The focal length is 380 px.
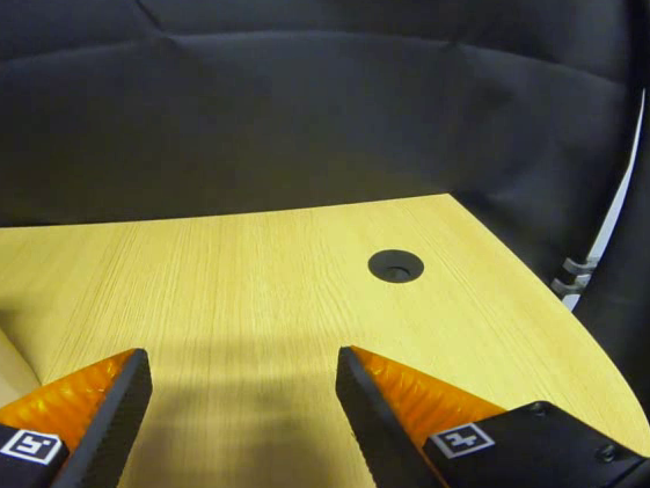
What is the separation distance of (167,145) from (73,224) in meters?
0.199

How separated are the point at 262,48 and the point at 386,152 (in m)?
0.198

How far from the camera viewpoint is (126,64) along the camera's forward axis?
0.267 m

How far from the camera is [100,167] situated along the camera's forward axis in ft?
1.140

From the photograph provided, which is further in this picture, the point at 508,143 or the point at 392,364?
the point at 508,143

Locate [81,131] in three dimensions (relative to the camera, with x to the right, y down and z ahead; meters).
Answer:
(-0.247, -0.127, 0.305)

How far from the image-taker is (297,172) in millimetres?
418

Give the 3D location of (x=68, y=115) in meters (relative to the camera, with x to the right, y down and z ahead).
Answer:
(-0.252, -0.141, 0.285)

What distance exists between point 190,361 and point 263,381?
5.9 centimetres

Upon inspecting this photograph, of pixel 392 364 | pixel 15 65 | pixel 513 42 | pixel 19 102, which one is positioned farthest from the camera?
pixel 513 42

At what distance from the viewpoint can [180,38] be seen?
26.5 centimetres

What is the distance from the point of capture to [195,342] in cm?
27.4

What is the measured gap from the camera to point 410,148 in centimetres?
42.5

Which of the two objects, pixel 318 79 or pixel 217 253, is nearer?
pixel 318 79

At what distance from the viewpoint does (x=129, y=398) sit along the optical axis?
10.6 centimetres

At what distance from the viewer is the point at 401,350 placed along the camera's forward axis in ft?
0.906

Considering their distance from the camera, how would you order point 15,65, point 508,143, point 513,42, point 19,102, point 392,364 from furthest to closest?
point 508,143 → point 513,42 → point 19,102 → point 15,65 → point 392,364

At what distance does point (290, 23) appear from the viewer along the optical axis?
0.283m

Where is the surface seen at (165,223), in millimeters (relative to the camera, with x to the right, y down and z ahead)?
(-202, -27, 440)

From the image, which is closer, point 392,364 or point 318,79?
point 392,364

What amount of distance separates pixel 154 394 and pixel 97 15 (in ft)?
1.180

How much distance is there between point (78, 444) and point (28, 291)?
334 mm

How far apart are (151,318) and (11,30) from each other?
0.338 meters
